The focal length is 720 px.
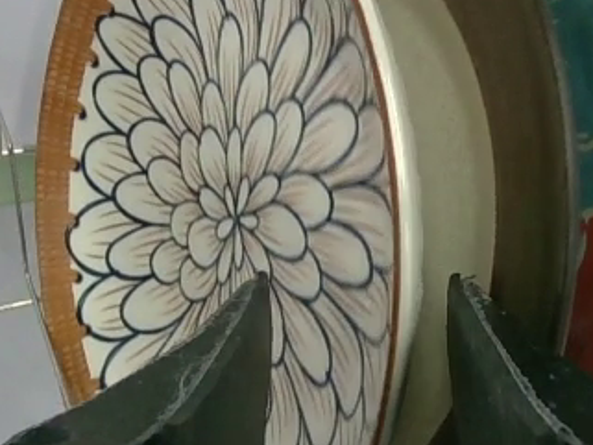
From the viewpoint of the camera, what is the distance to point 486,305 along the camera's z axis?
0.122m

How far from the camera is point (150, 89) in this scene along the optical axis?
9.55 inches

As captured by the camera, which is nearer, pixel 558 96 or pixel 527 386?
pixel 527 386

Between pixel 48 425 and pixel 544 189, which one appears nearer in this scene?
pixel 48 425

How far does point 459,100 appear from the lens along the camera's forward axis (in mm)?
144

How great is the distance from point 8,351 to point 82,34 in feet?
0.734

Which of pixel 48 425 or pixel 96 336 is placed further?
pixel 96 336

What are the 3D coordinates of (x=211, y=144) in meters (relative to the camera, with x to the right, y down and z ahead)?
(-0.025, -0.024, 0.222)

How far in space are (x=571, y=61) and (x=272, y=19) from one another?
0.079 m

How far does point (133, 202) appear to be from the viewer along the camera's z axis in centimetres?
25.5

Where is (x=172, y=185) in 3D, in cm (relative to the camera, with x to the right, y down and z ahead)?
(-4.0, -1.2, 24.2)

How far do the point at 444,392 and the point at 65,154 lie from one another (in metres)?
0.177

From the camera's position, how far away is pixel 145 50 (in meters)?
0.240

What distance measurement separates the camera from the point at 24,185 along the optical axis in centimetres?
33.2

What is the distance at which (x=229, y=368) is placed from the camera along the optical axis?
4.00 inches

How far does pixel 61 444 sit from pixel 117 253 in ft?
0.625

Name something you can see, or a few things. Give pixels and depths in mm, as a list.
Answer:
- silvery metal plate [496,28]: 133 mm

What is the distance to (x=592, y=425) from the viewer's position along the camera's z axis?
0.241 feet
